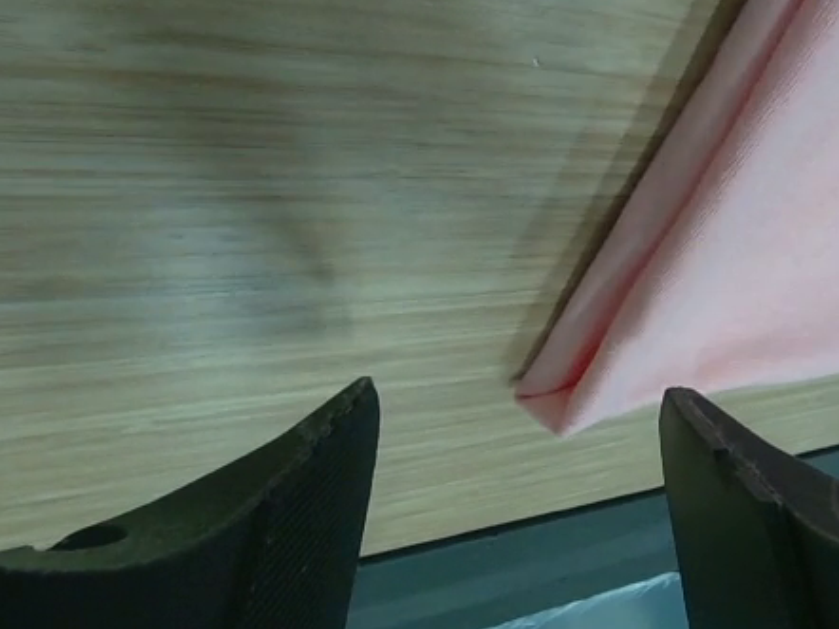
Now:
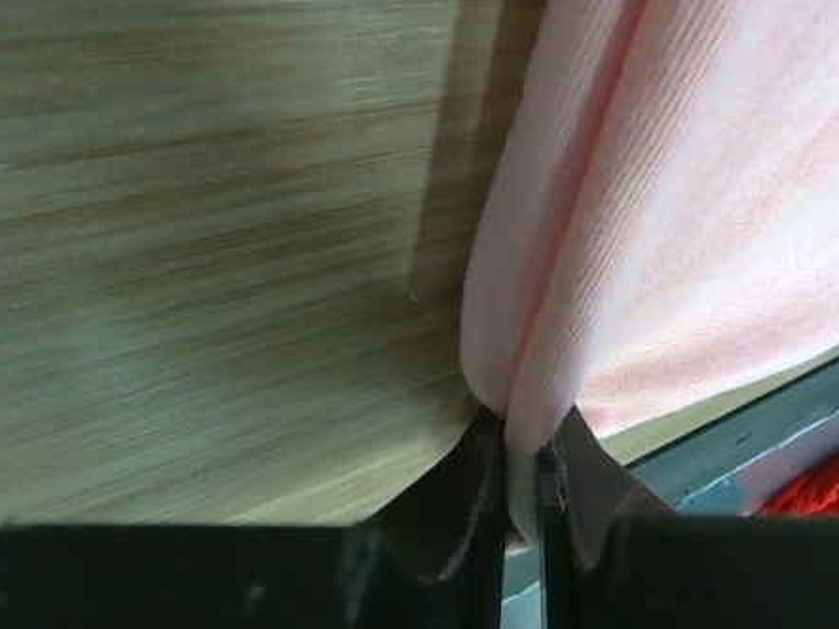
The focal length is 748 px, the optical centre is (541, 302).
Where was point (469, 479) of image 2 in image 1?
on the gripper
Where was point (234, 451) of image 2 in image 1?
[509, 300]
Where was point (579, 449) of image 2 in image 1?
on the gripper
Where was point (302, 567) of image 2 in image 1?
on the gripper
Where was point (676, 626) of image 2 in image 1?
on the gripper
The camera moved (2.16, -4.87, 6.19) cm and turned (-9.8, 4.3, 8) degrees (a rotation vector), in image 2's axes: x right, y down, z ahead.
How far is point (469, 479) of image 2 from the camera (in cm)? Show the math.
In image 1: it moves with the camera, so can't triangulate
Depth ≈ 9.3 cm
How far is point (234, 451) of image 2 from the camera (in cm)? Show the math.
In image 1: (509, 300)
Lens distortion: small
With the camera's turn undone = (509, 300) rotated by (9.8, -4.3, -8) degrees = (443, 179)
Shift in y = 179 − 451 = -272 px
Pixels from centre = 179 − 302 = -123 px
Depth = (focal length × move down − pixels from centre × move ahead) ÷ shift = (748 × (-4.87) − (-123) × 6.19) ÷ (-272) = (-3642.76 − (-761.37)) ÷ (-272) = -2881.39 ÷ (-272) = 10.6 cm
